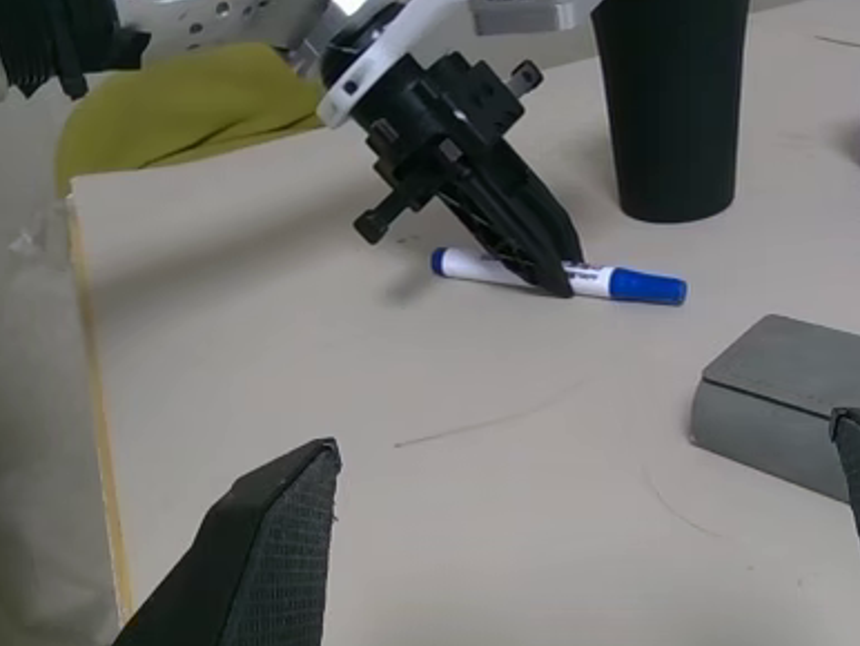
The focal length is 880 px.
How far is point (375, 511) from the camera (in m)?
0.296
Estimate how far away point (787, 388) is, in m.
0.278
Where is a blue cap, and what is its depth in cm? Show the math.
Position in the image: (627, 284)
Endpoints: (609, 283), (686, 290)
Apparent size = sqrt((686 - 609)^2 + (290 - 283)^2) = 77 px
True size ≈ 3.5 cm
Distance from the camera = focal length * true size / apparent size = 880 * 3.5 / 77 = 40.0 cm
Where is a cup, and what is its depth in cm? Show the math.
Position in the image: (671, 21)
Endpoints: (605, 76), (741, 89)
Apparent size = sqrt((741 - 605)^2 + (89 - 76)^2) = 137 px
True size ≈ 6.7 cm
Distance from the camera = focal length * true size / apparent size = 880 * 6.7 / 137 = 43.0 cm
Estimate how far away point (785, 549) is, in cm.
26.0
